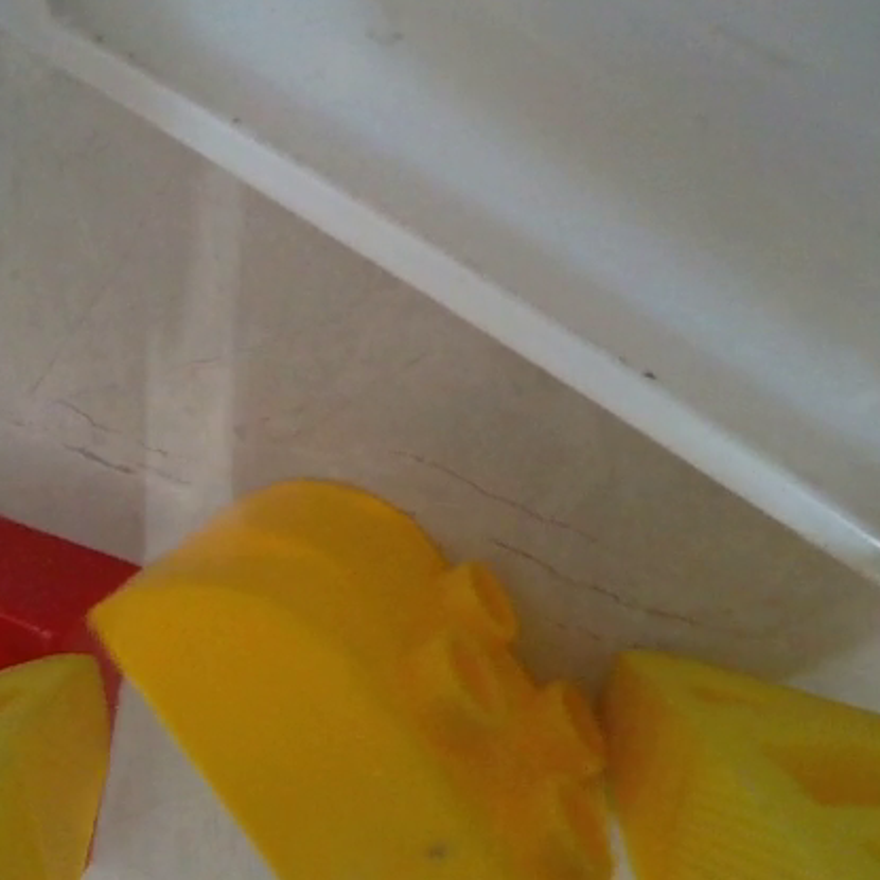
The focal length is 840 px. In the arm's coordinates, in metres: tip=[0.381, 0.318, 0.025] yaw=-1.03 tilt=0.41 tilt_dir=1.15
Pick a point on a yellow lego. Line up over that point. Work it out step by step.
Yellow lego: pixel (331, 671)
Where the gripper would land: (351, 696)
Offset right in the image ≈ 0.003 m
Offset up in the image ≈ 0.013 m
Image right, in the arm's axes = (cos(yaw), sin(yaw)) = (cos(-1.03), sin(-1.03)) = (0.515, -0.857)
Image up, in the arm's axes = (-sin(yaw), cos(yaw)) = (0.857, 0.515)
Move = offset right · image right + offset up · image up = 0.003 · (0.515, -0.857) + 0.013 · (0.857, 0.515) = (0.013, 0.004) m
Goal = tip + move = (0.381, 0.318) + (0.013, 0.004) = (0.394, 0.322) m
Length of the move = √(0.013² + 0.004²) = 0.014 m
Lined up before the move (within 0.02 m)? 0.014 < 0.02, so yes
